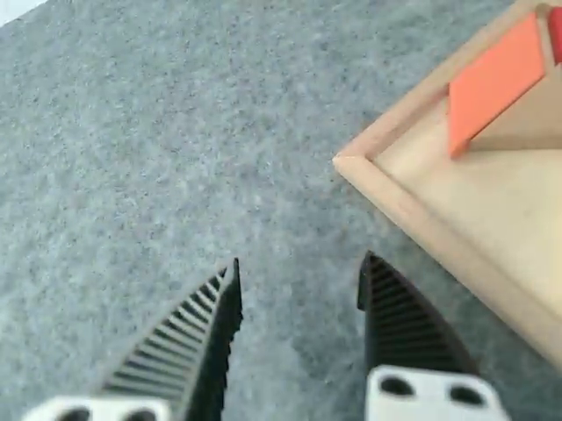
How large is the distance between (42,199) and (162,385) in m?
0.205

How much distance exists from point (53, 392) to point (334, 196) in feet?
0.514

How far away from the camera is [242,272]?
17.7 cm

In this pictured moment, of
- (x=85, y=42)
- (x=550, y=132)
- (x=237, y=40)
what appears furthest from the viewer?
(x=85, y=42)

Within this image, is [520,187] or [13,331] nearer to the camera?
[520,187]

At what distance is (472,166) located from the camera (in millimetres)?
159

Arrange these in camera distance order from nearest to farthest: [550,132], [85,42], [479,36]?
[550,132]
[479,36]
[85,42]

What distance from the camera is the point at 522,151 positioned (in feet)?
0.508

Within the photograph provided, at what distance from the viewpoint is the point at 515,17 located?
0.579 ft

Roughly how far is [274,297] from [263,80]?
0.125 metres

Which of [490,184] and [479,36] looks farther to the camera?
[479,36]

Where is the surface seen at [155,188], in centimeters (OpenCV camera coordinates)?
(-6.8, -1.4, 21.5)

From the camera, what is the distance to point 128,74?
10.52 inches

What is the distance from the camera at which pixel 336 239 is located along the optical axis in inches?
6.62

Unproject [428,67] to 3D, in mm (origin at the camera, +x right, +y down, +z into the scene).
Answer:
(71, -70, 190)

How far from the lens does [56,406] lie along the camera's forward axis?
71mm

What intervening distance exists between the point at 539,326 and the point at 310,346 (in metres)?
0.078

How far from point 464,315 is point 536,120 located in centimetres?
7.9

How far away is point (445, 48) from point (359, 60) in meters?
0.041

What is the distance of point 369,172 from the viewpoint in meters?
0.169

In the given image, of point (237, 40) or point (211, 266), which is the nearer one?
point (211, 266)

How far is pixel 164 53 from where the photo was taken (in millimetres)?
265

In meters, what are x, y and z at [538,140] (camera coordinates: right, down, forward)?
(0.098, -0.028, 0.151)
